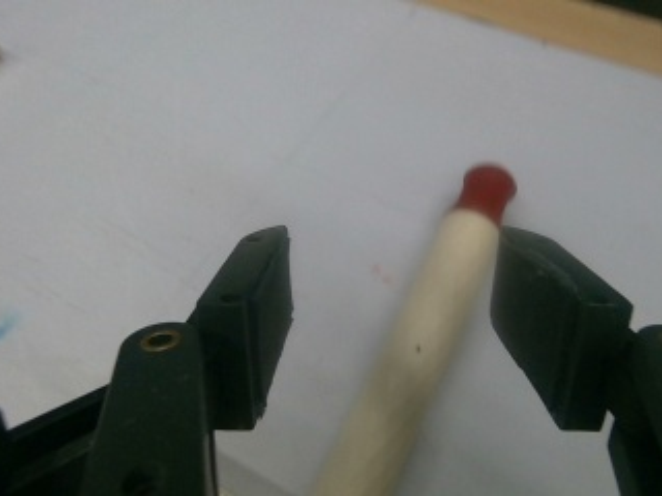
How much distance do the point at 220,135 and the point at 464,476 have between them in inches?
6.93

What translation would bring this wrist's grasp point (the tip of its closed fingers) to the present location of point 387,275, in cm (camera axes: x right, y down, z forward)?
(0.7, 0.2, 6.2)

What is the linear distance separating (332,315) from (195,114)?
12.8cm

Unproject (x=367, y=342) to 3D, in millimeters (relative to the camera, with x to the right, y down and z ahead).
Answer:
(13, 34, 160)

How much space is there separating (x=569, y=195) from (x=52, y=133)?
24.2 cm

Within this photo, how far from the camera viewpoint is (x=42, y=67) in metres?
0.25

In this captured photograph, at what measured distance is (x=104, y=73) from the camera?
24.4 cm

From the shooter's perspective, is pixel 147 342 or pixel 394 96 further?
pixel 394 96

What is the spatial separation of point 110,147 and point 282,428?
153 mm

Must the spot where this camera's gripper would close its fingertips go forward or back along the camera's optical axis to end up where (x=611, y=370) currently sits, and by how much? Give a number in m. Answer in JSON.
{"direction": "back", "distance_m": 0.040}

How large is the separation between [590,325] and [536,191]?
138 mm

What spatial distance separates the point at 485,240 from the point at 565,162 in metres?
0.08

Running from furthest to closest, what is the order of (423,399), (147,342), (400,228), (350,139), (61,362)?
(350,139)
(400,228)
(61,362)
(423,399)
(147,342)

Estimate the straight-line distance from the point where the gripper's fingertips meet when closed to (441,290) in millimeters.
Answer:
43

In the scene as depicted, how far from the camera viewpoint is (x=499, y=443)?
5.49 inches

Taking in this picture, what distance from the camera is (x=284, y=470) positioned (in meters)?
0.14

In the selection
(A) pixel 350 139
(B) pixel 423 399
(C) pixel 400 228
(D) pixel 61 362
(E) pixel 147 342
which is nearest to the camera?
(E) pixel 147 342

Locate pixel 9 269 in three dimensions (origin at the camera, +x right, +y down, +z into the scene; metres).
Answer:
(-0.124, 0.008, 0.179)

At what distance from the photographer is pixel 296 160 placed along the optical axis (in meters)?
0.21

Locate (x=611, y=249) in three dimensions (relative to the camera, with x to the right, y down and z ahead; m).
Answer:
(0.115, 0.000, 0.177)

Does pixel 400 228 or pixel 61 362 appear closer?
pixel 61 362

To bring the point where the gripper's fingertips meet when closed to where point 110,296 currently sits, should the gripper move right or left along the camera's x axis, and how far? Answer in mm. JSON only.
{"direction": "left", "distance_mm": 97}

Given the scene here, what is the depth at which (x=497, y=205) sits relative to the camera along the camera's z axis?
165 mm

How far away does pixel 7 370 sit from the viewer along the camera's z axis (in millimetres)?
158

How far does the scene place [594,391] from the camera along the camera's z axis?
7.3 cm

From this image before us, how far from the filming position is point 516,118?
22.0cm

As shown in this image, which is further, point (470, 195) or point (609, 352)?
point (470, 195)
